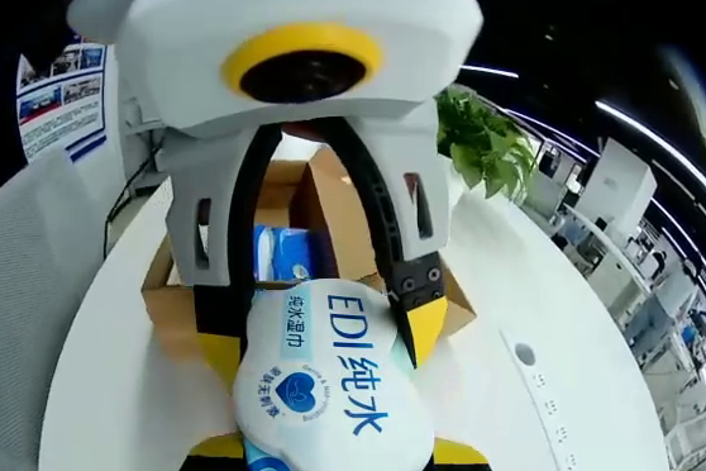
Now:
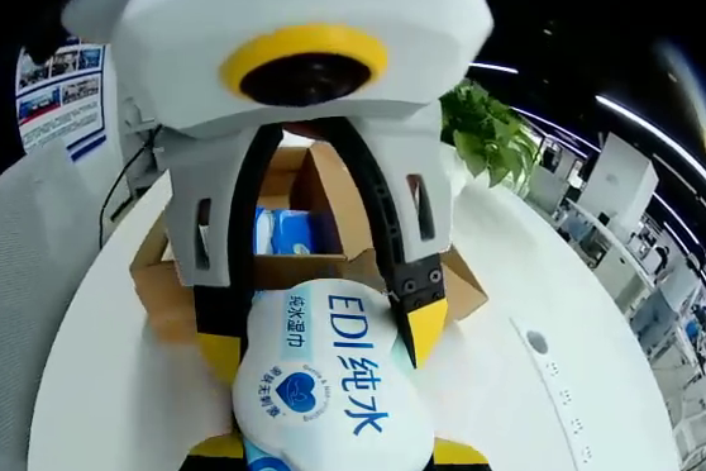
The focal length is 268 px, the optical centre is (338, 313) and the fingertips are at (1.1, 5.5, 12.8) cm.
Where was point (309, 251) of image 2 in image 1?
[308, 273]
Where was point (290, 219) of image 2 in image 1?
[289, 238]
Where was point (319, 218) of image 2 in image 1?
[317, 237]
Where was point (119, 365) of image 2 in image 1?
[126, 371]
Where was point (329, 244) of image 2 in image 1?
[326, 266]
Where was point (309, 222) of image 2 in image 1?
[307, 241]
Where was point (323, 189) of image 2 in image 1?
[320, 206]
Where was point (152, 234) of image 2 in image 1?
[160, 253]
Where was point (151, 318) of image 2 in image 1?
[156, 328]
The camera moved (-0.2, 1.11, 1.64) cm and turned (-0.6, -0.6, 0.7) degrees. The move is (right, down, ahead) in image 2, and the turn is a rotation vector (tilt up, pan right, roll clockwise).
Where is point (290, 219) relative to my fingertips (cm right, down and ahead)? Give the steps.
In image 1: (289, 238)
Lens distortion: too large to triangulate
Depth ≈ 25.3 cm
Right of the camera ≈ -4.8 cm
Down from the camera ≈ -9.4 cm
Offset = (right, down, depth) − fingertips = (-4.8, -9.4, 25.3) − (1.1, 5.5, 12.8) = (-5.9, -14.9, 12.5) cm
Between the fingers? no
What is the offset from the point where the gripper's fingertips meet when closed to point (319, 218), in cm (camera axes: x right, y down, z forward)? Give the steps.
In image 1: (317, 237)
Lens distortion: too large to triangulate
Depth ≈ 25.1 cm
Right of the camera ≈ -1.9 cm
Down from the camera ≈ -9.4 cm
Offset = (right, down, depth) − fingertips = (-1.9, -9.4, 25.1) − (1.1, 5.5, 12.8) = (-3.0, -14.9, 12.3) cm
Between the fingers? no
